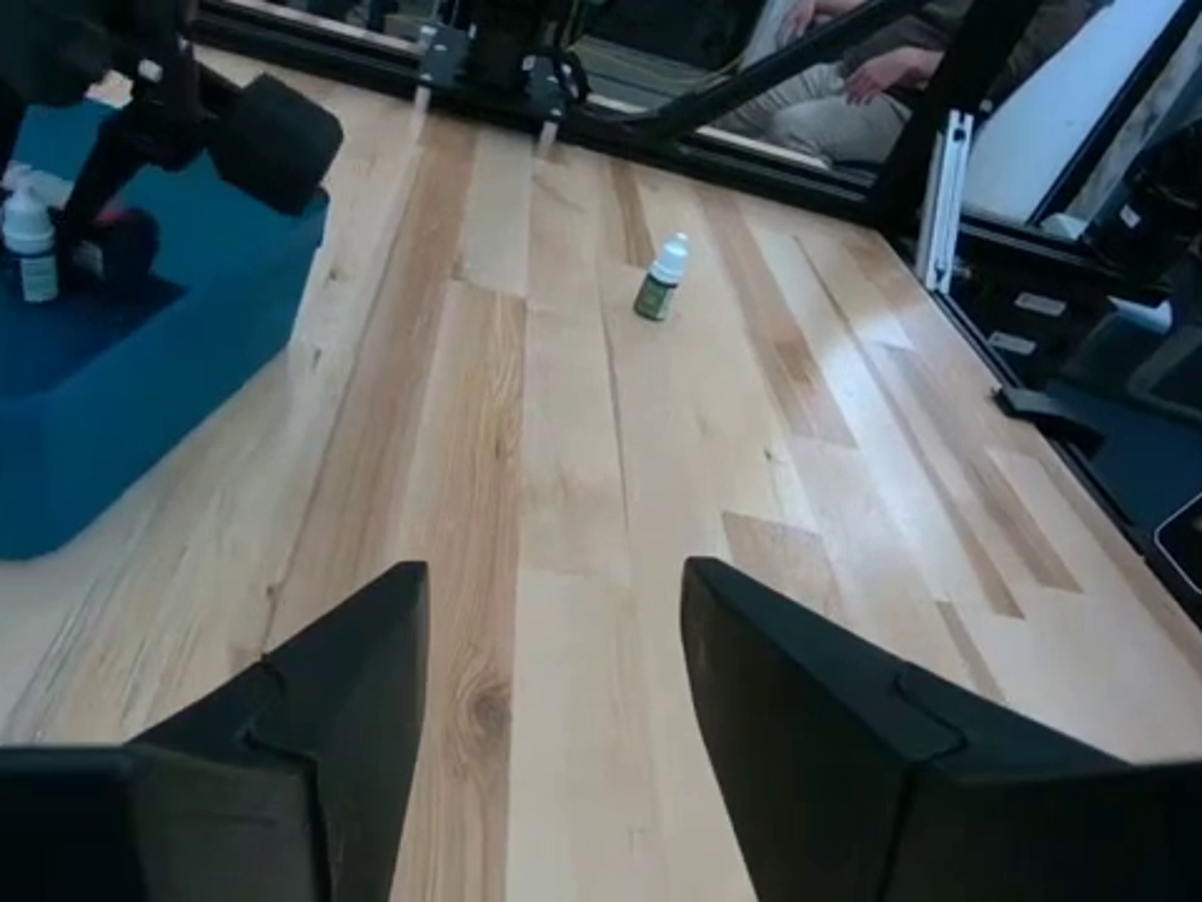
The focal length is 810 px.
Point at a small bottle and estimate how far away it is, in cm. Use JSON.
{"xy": [652, 299], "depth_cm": 46.4}
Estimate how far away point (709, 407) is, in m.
0.409
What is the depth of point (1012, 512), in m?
0.405
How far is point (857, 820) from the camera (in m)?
0.064
